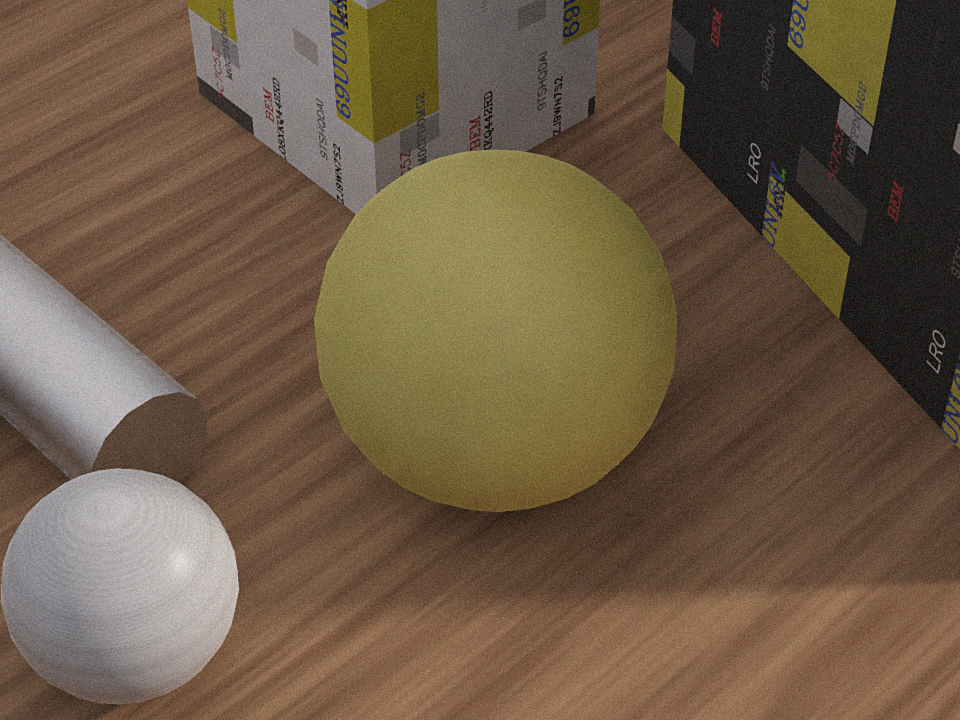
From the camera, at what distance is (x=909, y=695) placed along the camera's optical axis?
324 mm

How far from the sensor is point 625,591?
13.41 inches

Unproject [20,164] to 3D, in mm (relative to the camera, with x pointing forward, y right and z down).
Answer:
(433, -107, -46)

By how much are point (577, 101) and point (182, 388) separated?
0.14 meters

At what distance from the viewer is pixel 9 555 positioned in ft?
1.01

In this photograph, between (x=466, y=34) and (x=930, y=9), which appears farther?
(x=466, y=34)

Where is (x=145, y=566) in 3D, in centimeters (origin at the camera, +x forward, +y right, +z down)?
(29.9, -5.4, 3.3)

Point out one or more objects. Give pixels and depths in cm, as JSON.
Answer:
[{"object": "ball", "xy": [496, 330], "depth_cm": 30.9}]

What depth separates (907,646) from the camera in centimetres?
33.1

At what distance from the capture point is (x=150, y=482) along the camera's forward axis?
310 mm

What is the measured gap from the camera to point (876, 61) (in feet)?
1.15

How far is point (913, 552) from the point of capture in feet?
1.14

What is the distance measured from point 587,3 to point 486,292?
13.3 centimetres

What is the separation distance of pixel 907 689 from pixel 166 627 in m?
0.13

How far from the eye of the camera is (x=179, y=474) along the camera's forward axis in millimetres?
357

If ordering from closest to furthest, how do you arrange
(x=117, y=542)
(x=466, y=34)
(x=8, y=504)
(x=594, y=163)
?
(x=117, y=542), (x=8, y=504), (x=466, y=34), (x=594, y=163)

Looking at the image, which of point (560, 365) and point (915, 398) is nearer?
point (560, 365)

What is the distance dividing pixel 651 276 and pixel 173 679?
0.11 metres
